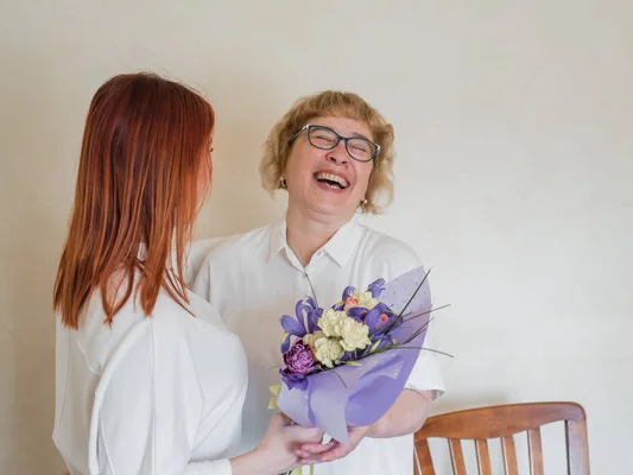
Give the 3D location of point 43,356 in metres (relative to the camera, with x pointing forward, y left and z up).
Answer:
(2.00, 0.93, -0.40)

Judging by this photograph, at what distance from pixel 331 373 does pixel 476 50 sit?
146 cm

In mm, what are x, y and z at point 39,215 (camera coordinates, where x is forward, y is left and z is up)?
(2002, 936, 74)

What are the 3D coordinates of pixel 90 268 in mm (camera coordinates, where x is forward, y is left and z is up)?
(1089, 415, -58)

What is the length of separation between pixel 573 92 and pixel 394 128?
65cm

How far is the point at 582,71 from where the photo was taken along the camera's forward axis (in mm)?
2137

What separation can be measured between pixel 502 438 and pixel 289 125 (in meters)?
1.19

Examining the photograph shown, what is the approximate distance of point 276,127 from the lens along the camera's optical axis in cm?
175

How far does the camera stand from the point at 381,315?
1145 millimetres

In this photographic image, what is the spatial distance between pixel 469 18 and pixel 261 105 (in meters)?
0.79

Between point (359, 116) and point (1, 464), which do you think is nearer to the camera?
point (359, 116)

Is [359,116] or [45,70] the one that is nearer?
[359,116]

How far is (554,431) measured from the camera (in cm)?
215

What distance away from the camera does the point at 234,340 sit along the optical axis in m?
1.27

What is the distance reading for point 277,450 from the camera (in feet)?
3.98

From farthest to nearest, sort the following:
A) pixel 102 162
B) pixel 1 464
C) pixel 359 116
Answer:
pixel 1 464
pixel 359 116
pixel 102 162

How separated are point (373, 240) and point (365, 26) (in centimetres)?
90

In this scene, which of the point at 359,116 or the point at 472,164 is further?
the point at 472,164

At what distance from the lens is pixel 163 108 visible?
1.11 metres

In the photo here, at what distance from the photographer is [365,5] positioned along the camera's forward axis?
2096 mm

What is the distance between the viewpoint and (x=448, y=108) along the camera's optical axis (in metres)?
2.12

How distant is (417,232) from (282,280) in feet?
2.21

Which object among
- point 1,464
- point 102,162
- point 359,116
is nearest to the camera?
point 102,162
